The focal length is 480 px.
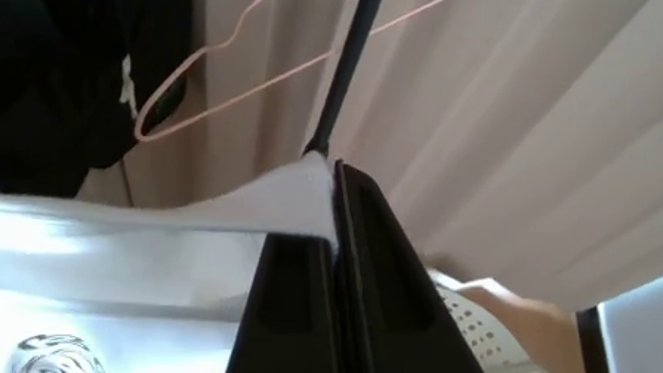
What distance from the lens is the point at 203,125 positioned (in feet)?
3.21

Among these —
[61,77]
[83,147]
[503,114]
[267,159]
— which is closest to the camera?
[61,77]

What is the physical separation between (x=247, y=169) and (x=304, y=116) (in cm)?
27.0

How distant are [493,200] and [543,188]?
10.6cm

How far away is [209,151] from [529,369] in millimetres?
848

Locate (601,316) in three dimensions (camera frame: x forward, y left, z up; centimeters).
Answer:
(149.9, -81.0, -39.1)

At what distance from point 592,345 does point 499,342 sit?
1.731ft

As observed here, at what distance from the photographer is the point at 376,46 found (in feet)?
2.72

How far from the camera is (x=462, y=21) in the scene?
75.4 cm

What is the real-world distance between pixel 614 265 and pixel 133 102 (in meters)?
1.24

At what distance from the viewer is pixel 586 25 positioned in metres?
0.73

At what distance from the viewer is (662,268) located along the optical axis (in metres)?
1.29

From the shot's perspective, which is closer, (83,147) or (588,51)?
(83,147)

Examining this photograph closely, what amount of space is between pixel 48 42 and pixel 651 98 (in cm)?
87.2

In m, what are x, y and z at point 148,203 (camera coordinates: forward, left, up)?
(1.241, 0.483, -0.045)

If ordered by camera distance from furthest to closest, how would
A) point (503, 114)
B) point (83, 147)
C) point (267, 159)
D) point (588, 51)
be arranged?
point (267, 159) → point (503, 114) → point (588, 51) → point (83, 147)

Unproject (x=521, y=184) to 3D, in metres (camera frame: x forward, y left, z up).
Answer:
(1.052, -0.400, 0.004)

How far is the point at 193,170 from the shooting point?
3.770ft

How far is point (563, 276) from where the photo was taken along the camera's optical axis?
1393 millimetres

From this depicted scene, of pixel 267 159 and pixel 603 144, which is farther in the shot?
pixel 267 159

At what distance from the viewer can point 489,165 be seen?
1.01 m

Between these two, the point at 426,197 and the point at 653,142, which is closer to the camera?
the point at 653,142

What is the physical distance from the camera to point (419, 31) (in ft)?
2.60
